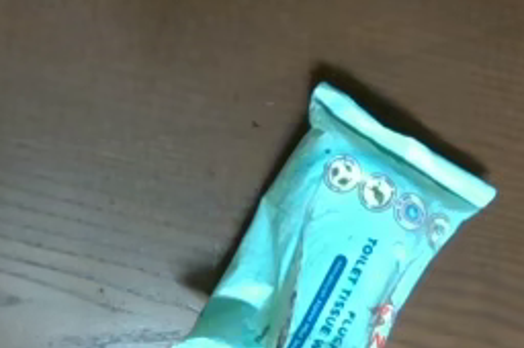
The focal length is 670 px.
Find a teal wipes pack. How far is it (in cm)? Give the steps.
Location: (369, 201)
Edge pixels: (253, 221), (395, 311)
Apparent span = sqrt((395 - 253)^2 + (311 - 221)^2) = 168 px
True span: about 6.4 cm
Depth = focal length * true span / apparent span = 670 * 6.4 / 168 = 25.5 cm
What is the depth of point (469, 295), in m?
0.294
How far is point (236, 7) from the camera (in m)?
0.257
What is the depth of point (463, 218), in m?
0.265
